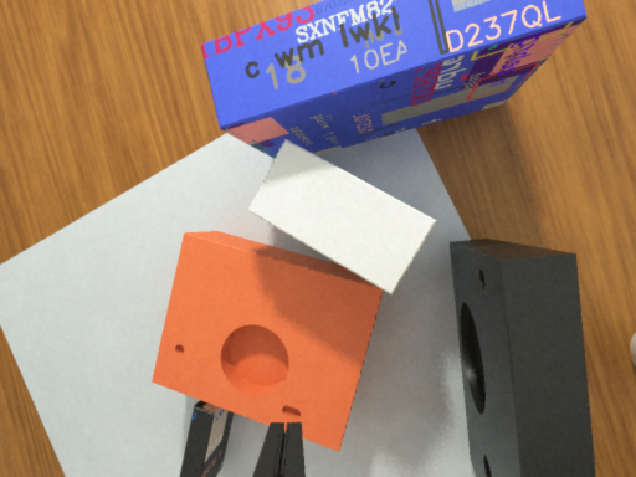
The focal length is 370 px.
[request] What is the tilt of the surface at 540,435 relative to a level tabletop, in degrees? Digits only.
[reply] 0
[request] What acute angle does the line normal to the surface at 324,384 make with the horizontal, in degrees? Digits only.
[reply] 90
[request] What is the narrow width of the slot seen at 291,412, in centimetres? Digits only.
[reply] 0.5
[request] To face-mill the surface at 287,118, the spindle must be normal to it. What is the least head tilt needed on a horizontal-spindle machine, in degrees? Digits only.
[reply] 0
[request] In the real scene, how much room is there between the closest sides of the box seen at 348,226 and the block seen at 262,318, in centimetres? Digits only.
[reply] 0.5
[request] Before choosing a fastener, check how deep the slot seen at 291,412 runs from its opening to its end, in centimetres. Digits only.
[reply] 0.5
